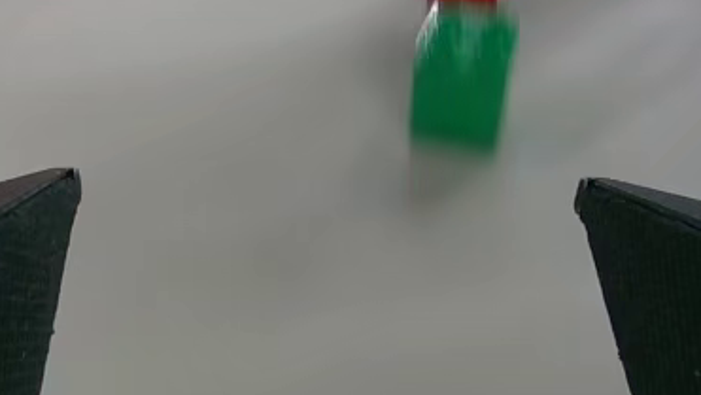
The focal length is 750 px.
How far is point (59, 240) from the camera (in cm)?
9.6
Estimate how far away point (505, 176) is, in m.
0.25
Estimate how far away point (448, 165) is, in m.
0.26
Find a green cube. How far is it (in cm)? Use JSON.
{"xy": [469, 40], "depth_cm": 25.3}
